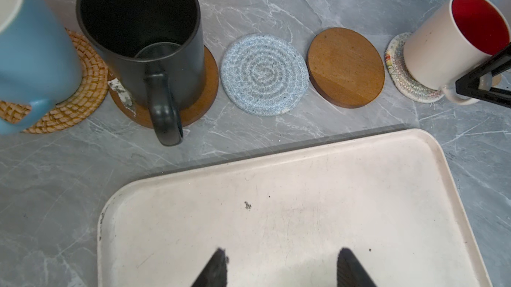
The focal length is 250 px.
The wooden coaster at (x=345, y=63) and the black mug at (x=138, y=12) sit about 23.6 centimeters from each other.
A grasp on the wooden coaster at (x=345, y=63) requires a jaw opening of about 10.8 centimeters.
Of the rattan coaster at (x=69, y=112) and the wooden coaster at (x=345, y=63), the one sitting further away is the wooden coaster.
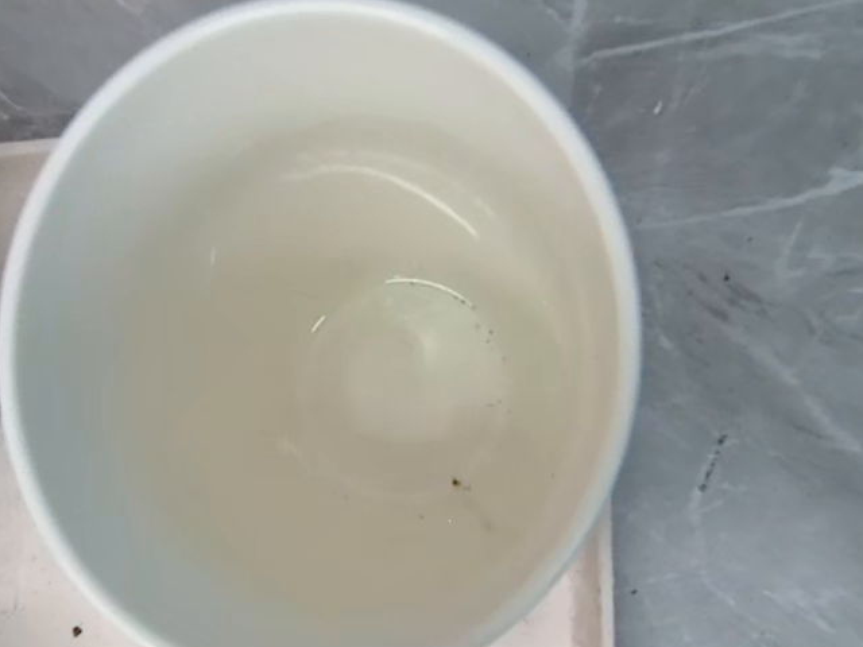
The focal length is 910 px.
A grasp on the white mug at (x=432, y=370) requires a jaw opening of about 8.0 centimeters.
